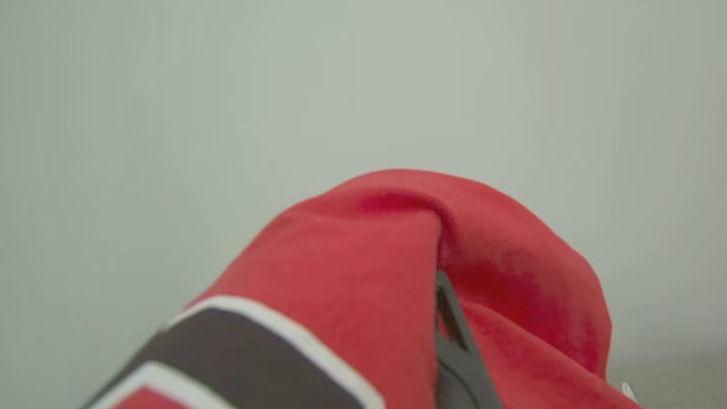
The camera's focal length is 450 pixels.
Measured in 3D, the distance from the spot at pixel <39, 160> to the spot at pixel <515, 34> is 668 mm.
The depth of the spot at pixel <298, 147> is 613 mm.
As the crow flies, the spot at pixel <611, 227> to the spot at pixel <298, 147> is 425 mm.
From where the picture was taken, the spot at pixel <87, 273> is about 695 mm away.
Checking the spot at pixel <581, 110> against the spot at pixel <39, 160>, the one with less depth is the spot at pixel <581, 110>.
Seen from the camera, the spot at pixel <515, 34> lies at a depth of 543 mm.
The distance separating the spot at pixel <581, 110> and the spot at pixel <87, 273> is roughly 728 mm.
